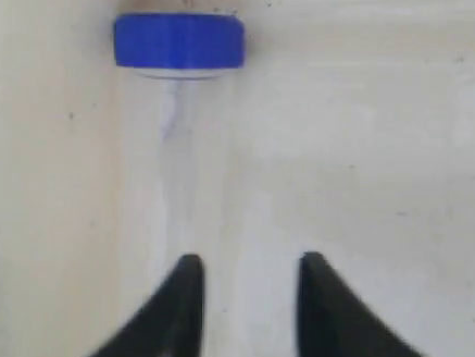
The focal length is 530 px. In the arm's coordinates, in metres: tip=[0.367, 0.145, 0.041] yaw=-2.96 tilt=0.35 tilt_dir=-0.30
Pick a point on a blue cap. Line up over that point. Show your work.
Blue cap: pixel (166, 41)
Going straight down, the gripper lands at: (285, 243)
Offset right in the image ≈ -0.024 m
Offset up in the image ≈ 0.055 m
Image right, in the arm's axes = (cos(yaw), sin(yaw)) = (cos(-2.96), sin(-2.96)) = (-0.984, -0.181)
Image up, in the arm's axes = (-sin(yaw), cos(yaw)) = (0.181, -0.984)
Move = offset right × image right + offset up × image up = -0.024 × (-0.984, -0.181) + 0.055 × (0.181, -0.984) = (0.034, -0.050) m
New position = tip + move = (0.367, 0.145) + (0.034, -0.050) = (0.401, 0.095) m
Length of the move = √(0.034² + (-0.050)²) = 0.060 m
Already lined up (within 0.02 m)? 0.060 ≥ 0.02, so no
